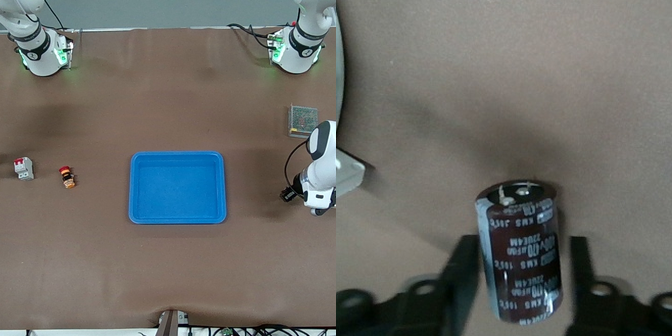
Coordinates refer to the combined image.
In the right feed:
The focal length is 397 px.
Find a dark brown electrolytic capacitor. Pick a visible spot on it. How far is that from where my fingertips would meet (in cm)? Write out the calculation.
Where the fingertips would meet: at (523, 272), depth ~ 16.4 cm
Dark brown electrolytic capacitor: at (521, 252), depth ~ 13.3 cm
Ahead = object depth - fingertip depth = 13.3 - 16.4 = -3.1 cm
Right of the fingertips ~ 0.1 cm
Down from the fingertips ~ -1.8 cm
Total distance = sqrt(ahead**2 + right**2 + down**2) = sqrt((-3.1)**2 + 0.1**2 + (-1.8)**2) = 3.6 cm
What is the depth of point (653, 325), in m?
0.108
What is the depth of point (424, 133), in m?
0.155
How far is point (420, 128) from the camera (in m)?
0.154
